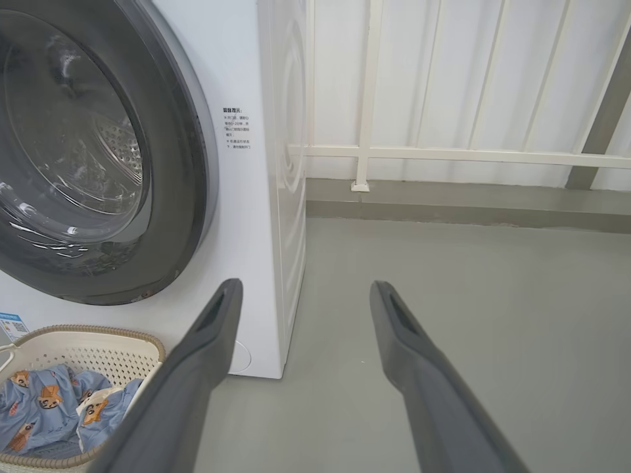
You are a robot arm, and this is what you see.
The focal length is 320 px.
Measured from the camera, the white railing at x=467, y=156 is 119 cm away.
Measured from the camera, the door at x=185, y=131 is 33 cm away.
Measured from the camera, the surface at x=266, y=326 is 53 cm away.
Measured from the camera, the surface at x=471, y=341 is 72 cm away.
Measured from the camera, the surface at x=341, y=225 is 118 cm away.
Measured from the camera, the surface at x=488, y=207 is 117 cm away.
